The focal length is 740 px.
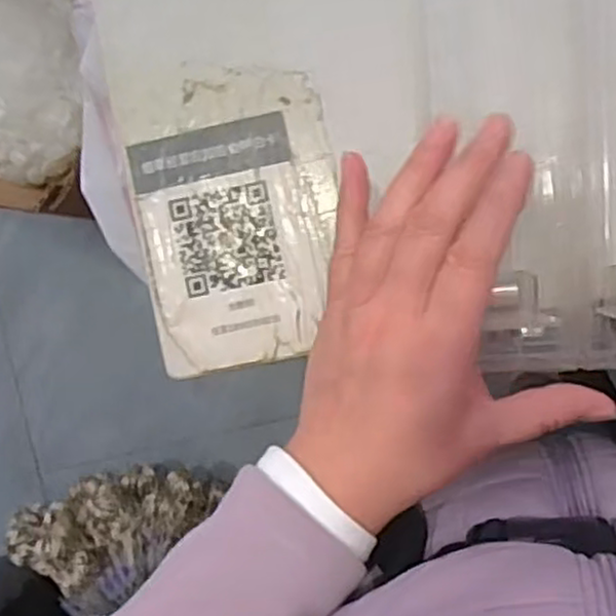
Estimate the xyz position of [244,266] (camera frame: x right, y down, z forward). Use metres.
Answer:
(-0.030, -0.020, 0.357)

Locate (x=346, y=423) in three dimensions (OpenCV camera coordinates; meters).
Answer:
(0.015, 0.046, 0.294)

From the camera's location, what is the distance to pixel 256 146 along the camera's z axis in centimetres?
35.5

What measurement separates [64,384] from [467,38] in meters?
1.080

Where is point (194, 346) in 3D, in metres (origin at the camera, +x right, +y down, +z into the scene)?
(-0.055, 0.019, 0.361)

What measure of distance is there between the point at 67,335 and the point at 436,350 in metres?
1.091

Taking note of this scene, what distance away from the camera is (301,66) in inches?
13.92

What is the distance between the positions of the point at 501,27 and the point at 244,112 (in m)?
0.124

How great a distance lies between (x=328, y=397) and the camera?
30.2cm

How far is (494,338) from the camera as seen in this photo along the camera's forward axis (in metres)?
0.344

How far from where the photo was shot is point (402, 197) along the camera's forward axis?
0.291m

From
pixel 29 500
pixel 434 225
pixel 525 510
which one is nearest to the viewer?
pixel 434 225

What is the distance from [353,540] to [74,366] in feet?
3.482

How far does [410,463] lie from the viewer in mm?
287

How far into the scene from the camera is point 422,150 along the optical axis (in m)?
0.292

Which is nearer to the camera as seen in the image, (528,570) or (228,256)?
(528,570)

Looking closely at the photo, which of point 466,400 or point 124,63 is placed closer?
point 466,400

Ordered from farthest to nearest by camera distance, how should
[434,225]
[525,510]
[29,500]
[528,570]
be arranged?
1. [29,500]
2. [525,510]
3. [434,225]
4. [528,570]

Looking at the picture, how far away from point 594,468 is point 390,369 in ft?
0.447

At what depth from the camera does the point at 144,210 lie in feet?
1.185

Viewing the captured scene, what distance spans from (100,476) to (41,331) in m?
0.264

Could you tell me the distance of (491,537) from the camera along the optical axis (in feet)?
1.010
